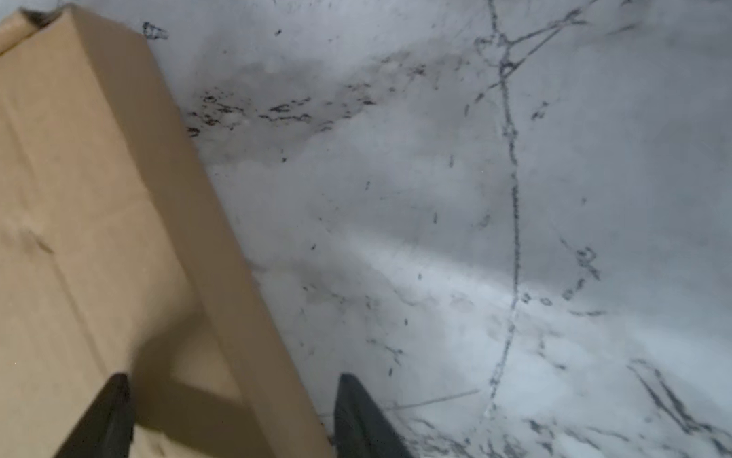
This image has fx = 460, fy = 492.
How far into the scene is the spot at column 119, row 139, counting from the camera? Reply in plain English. Close to 8.3 cm.
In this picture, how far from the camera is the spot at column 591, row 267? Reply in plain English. It's roughly 14.3 cm from the lens.
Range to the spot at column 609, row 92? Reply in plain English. The depth is 13.3 cm.
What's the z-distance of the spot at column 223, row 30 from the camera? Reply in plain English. The depth is 12.7 cm.
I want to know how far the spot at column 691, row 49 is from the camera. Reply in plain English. Somewhere near 13.1 cm.
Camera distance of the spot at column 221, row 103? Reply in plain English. The depth is 13.2 cm.
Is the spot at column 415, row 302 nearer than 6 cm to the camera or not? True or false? False.
